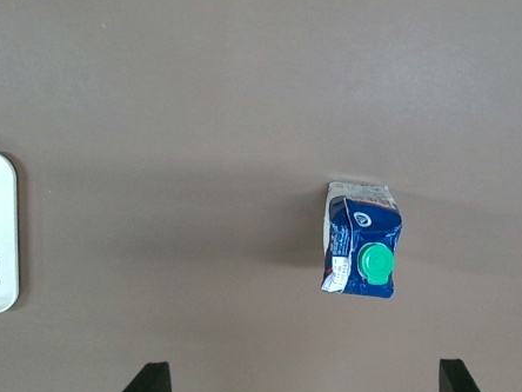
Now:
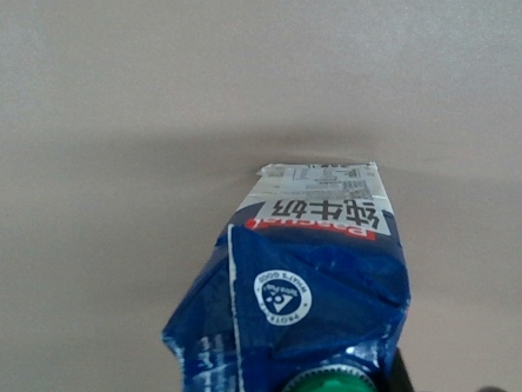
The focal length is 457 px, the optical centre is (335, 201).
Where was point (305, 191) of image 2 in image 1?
[357, 194]
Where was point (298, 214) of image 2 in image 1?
[361, 199]
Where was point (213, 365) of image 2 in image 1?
[344, 233]
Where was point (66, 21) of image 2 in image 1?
[240, 104]
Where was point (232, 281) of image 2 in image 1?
[347, 213]
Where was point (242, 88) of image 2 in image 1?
[323, 143]
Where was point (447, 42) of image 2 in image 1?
[425, 130]
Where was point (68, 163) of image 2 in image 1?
[229, 172]
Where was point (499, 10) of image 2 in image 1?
[451, 117]
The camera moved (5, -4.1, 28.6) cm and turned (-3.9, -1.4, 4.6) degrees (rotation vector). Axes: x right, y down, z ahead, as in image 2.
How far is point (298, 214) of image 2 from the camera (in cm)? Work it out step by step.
In image 1: (361, 199)
Lens distortion: small
With the camera's turn undone = (361, 199) rotated by (3.9, 1.4, -4.6) degrees = (371, 165)
Disparity in x = 371 - 298 = 73 px
Pixels from centre = 371 - 335 = 36 px
Depth = (focal length * move right - pixels from centre * move ahead) / disparity = (457 * 5 - 36 * 28.6) / 73 = (2285 - 1029.6) / 73 = 1255.4 / 73 = 17.2 cm
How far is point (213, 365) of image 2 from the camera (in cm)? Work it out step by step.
In image 1: (344, 233)
Lens distortion: small
With the camera's turn undone = (344, 233) rotated by (3.9, 1.4, -4.6) degrees = (356, 201)
Disparity in y = 201 - 365 = -164 px
Pixels from centre = 201 - 201 = 0 px
Depth = (focal length * move down - pixels from centre * move ahead) / disparity = (457 * (-4.1) - 0 * 28.6) / (-164) = (-1873.7 - 0) / (-164) = -1873.7 / (-164) = 11.4 cm
